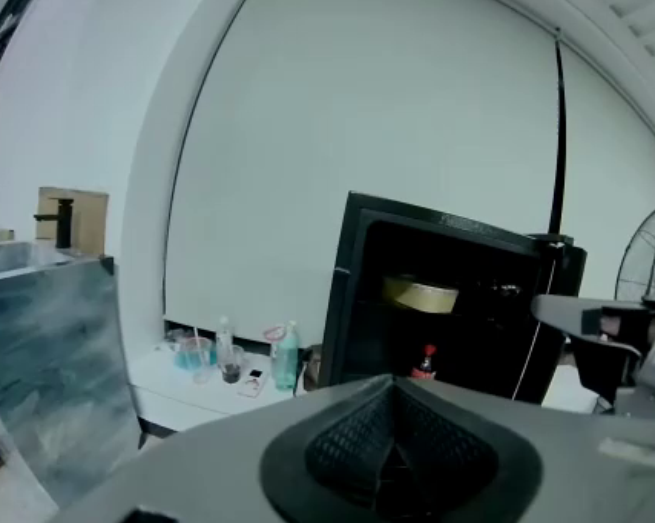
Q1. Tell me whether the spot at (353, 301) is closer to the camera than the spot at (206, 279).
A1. yes

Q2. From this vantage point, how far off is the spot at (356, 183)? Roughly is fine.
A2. 86 centimetres

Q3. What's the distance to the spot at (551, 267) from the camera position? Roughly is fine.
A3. 28 centimetres

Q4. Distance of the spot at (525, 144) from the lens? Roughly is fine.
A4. 77 centimetres

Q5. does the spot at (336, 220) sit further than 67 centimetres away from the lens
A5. yes

